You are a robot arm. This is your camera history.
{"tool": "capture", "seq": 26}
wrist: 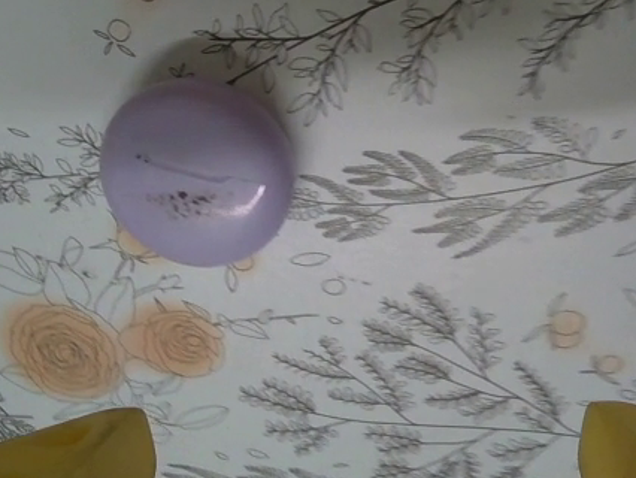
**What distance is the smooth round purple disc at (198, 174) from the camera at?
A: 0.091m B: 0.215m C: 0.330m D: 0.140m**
D

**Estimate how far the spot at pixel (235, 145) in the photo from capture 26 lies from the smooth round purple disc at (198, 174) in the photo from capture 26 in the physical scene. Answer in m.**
0.011m.

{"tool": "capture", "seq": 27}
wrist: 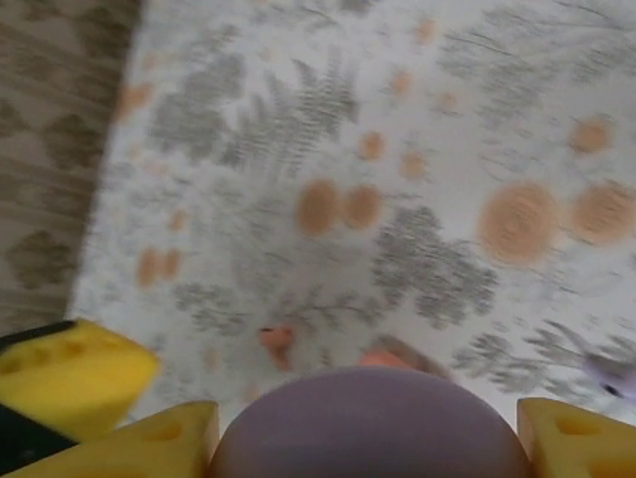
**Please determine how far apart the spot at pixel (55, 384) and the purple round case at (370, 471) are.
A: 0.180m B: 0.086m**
A

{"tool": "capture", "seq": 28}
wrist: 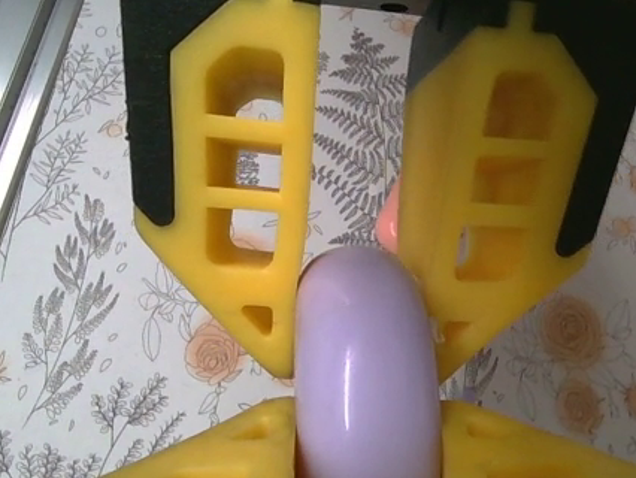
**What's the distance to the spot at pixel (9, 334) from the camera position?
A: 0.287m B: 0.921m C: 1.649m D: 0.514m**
A

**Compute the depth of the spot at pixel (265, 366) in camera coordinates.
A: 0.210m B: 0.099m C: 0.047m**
B

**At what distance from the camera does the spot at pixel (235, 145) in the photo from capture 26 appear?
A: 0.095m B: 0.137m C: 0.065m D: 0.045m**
B

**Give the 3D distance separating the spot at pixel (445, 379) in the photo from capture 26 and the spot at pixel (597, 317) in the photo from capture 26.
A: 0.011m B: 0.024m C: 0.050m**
C

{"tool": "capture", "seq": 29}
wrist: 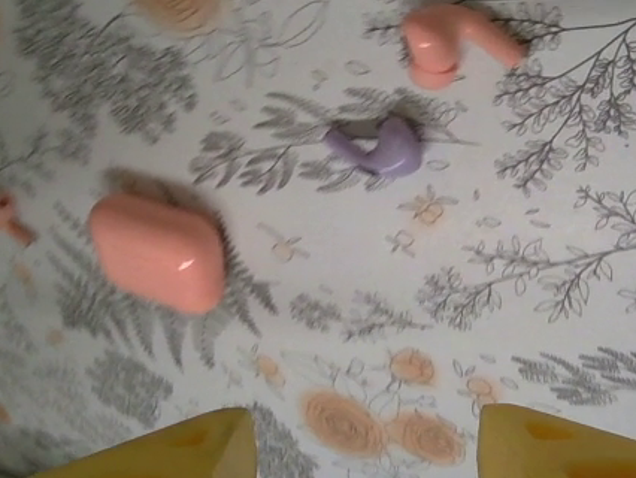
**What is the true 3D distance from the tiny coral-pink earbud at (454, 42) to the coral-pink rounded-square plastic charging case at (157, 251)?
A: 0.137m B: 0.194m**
A

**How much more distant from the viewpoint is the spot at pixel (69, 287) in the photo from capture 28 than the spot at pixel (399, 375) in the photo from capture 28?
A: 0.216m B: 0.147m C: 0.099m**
A

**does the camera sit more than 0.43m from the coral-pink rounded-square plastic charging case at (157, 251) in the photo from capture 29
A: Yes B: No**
B

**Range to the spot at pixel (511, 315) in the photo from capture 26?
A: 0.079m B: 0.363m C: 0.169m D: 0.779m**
C

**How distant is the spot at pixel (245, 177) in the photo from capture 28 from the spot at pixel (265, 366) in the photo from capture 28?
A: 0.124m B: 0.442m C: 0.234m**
C

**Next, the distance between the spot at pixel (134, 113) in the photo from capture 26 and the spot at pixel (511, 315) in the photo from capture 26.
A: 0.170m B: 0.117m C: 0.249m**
B

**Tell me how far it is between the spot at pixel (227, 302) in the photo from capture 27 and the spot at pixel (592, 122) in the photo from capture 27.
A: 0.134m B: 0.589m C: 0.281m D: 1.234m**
C

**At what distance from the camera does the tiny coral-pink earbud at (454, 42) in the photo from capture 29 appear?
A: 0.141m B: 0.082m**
A

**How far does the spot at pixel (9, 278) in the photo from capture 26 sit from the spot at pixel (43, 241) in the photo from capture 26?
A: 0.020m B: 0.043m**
A

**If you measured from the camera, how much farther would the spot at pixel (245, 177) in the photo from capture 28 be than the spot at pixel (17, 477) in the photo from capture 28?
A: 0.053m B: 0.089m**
A

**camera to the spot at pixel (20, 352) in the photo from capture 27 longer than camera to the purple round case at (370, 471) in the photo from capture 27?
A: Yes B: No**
A

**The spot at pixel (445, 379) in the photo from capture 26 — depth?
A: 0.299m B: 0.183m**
B

